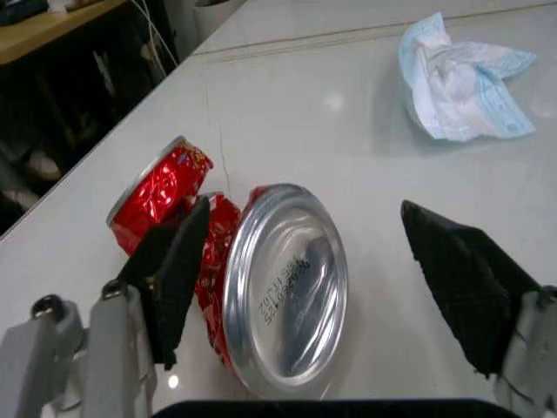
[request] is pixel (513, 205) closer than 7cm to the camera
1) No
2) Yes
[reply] 1
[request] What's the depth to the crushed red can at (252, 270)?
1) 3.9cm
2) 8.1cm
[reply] 2
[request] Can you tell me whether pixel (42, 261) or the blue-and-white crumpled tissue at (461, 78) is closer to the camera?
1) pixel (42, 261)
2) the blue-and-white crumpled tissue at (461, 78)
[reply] 1
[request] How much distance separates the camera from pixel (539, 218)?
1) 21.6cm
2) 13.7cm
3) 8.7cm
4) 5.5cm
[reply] 2
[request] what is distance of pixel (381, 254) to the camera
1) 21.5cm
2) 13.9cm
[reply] 2
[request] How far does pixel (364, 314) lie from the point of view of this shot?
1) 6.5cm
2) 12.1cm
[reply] 2
